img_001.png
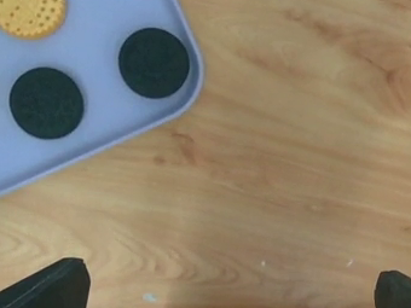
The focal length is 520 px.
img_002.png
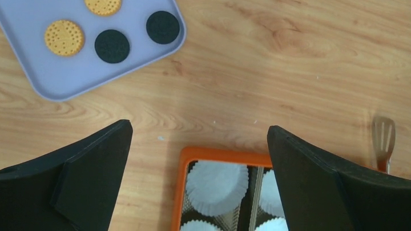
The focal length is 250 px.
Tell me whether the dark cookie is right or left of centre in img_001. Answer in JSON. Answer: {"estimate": "left"}
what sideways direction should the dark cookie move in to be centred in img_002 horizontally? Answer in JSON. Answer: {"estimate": "right"}
